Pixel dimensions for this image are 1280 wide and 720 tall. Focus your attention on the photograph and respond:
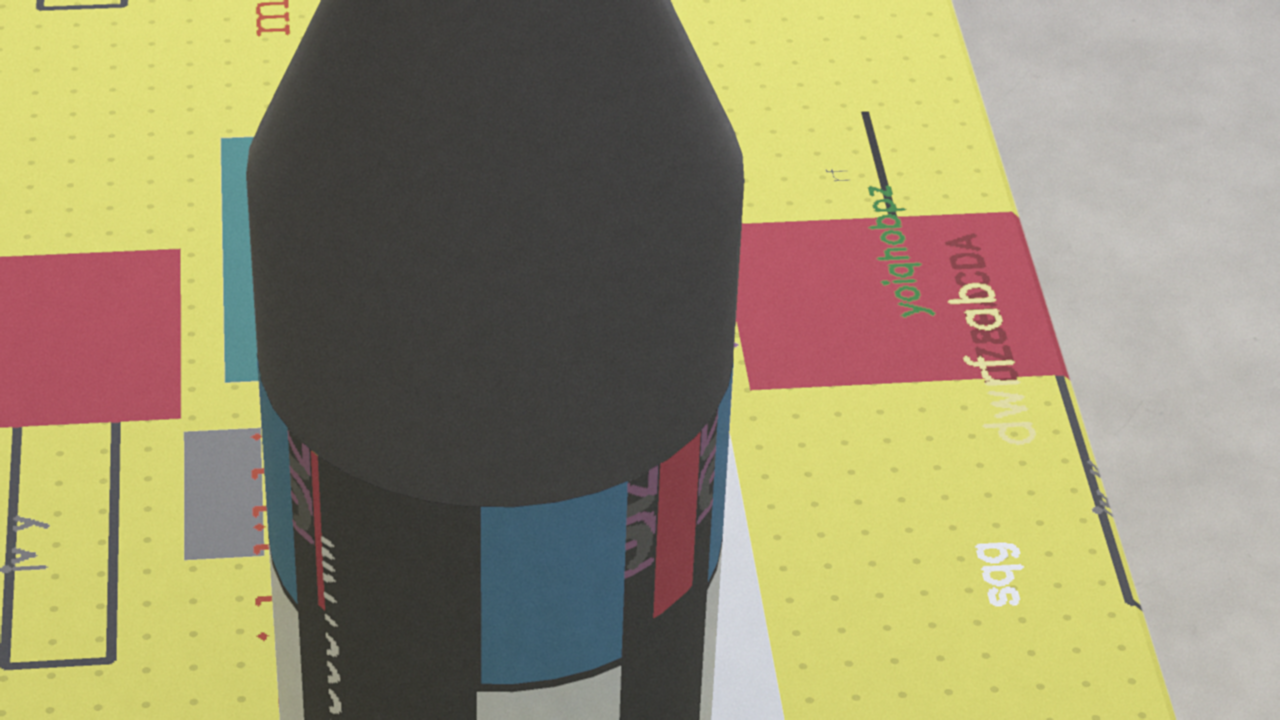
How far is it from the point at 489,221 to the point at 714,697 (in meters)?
0.226

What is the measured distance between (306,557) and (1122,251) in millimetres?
1371

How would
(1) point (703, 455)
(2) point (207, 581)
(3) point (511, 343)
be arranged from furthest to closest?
(2) point (207, 581)
(1) point (703, 455)
(3) point (511, 343)

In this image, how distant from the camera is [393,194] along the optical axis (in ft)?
1.530

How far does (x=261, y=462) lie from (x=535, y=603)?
0.731ft

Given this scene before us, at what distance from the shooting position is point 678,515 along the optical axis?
51.3cm

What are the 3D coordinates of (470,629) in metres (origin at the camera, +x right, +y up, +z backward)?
(-0.026, -0.042, -0.510)

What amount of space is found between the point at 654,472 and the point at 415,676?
0.054 metres

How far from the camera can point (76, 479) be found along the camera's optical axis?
713 millimetres

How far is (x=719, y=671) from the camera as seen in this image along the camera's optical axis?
2.216ft

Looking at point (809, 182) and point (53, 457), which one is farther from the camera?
point (809, 182)

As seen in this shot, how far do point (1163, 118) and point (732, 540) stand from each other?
1287mm

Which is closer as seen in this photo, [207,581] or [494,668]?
[494,668]

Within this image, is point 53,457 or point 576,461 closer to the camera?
point 576,461

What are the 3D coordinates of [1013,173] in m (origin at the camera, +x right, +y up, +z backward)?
(0.217, 0.109, -1.900)

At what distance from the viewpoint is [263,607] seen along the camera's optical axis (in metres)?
0.685

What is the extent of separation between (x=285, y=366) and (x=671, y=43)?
0.255ft

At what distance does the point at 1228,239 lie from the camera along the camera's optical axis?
73.18 inches

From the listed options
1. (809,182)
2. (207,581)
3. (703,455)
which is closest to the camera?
(703,455)

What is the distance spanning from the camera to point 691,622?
53.6 cm

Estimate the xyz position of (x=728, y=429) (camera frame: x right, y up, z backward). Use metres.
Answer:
(0.014, -0.011, -0.527)

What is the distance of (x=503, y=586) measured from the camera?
1.654ft

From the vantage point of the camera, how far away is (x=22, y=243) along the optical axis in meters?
0.774
